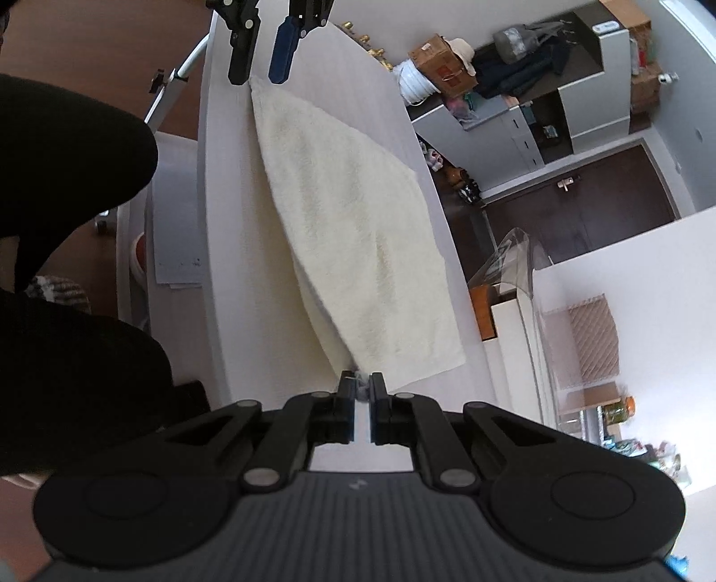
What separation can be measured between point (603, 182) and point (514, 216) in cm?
112.8

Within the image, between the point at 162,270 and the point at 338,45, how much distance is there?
440 millimetres

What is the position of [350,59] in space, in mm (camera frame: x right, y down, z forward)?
(-13, -378, 417)

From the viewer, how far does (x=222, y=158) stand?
0.630ft

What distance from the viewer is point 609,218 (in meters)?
2.591

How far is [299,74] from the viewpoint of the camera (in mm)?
295

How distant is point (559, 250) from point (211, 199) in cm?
351.1

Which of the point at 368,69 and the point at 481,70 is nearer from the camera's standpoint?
the point at 368,69

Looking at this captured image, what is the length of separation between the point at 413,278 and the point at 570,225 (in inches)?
133.70

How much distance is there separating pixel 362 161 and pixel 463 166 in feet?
9.412

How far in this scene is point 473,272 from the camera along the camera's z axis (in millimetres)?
2556

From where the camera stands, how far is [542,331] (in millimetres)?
407

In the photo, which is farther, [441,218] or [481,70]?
[481,70]

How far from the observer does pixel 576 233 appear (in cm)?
282.1

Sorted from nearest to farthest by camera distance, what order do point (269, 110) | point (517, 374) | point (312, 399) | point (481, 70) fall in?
point (312, 399), point (269, 110), point (517, 374), point (481, 70)

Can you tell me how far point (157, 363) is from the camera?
0.293 meters

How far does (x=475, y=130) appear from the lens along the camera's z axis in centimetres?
225.4

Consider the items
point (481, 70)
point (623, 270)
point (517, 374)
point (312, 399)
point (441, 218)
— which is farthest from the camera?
point (481, 70)

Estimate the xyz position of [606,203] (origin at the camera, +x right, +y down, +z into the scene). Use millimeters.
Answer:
(2548, -1022, 2613)

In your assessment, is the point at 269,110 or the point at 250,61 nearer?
the point at 250,61

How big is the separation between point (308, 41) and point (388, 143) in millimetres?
184

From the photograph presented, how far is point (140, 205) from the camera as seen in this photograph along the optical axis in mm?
494

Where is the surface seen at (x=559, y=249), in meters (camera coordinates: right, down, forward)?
(2.054, -0.548, 2.929)
